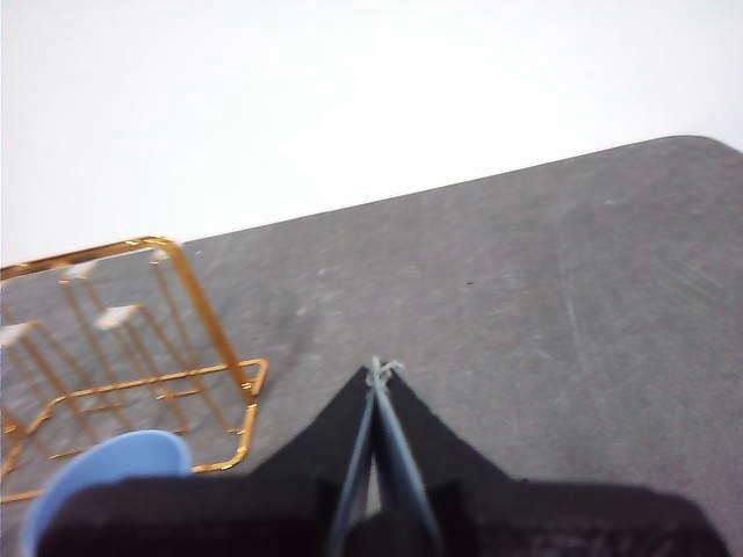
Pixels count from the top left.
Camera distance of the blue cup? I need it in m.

About 0.305 m

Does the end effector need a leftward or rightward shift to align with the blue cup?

Left

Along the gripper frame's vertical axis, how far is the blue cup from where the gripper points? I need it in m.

0.133 m down

